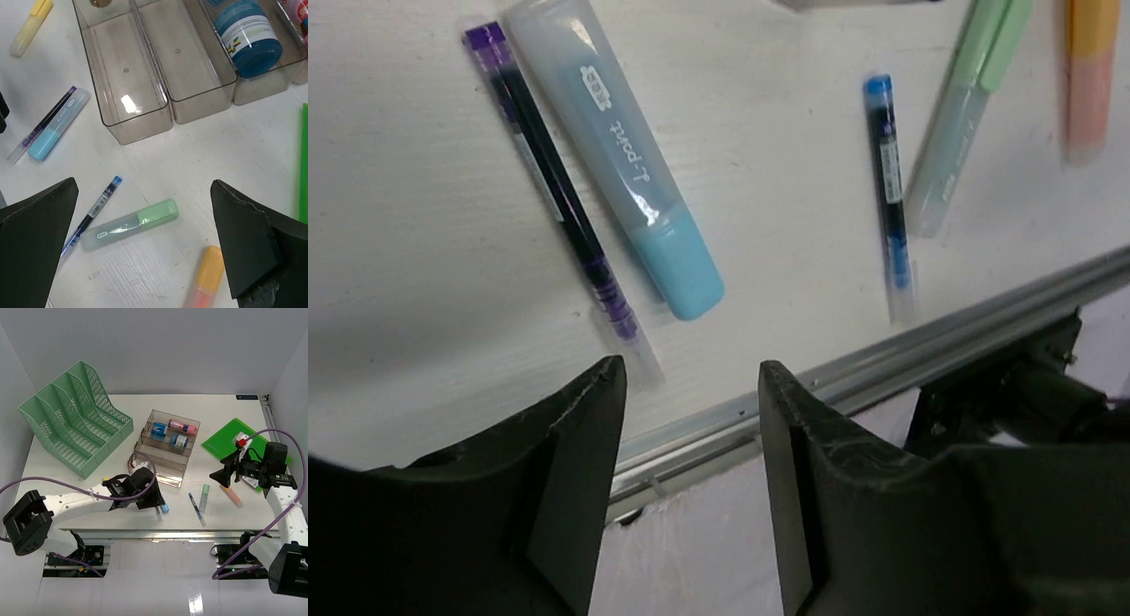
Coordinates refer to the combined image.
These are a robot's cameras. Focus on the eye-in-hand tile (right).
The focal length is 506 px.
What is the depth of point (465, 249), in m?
0.160
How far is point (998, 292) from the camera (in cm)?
35.0
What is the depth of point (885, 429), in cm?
33.9
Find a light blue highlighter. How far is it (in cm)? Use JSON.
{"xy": [629, 167], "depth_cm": 16.2}
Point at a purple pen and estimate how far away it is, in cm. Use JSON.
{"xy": [554, 194], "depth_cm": 16.1}
